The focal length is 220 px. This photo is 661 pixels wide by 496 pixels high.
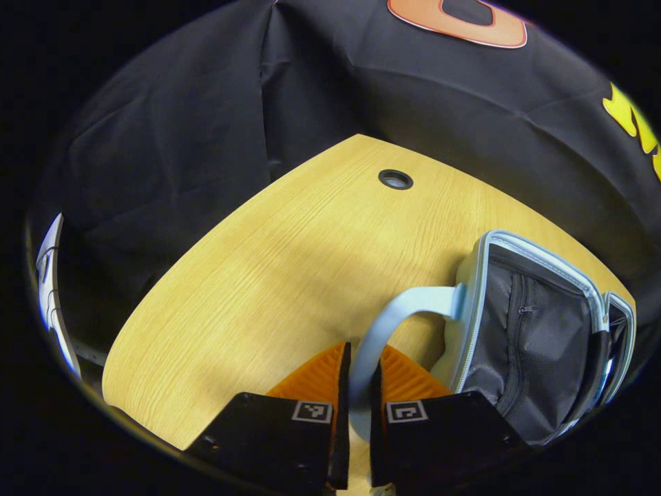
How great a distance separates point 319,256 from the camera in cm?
20.3

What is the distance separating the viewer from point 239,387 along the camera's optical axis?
125mm

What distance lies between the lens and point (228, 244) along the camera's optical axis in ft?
0.679

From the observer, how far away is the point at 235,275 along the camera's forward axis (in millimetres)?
186

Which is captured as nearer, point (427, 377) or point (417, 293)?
point (427, 377)

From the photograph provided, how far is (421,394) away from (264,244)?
189mm

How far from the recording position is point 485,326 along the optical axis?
0.436 feet

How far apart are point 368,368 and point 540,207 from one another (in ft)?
1.473

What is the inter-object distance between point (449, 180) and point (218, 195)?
1.789 ft

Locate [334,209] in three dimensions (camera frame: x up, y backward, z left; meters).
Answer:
(0.050, -0.243, -0.004)

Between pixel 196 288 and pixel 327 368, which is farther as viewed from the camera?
pixel 196 288

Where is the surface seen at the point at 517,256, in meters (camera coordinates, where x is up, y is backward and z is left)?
(-0.009, -0.148, -0.172)

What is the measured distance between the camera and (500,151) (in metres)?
0.254

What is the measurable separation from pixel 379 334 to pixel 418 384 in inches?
1.72

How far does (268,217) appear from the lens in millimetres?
232

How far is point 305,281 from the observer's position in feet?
0.612

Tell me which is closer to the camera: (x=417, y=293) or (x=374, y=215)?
(x=417, y=293)
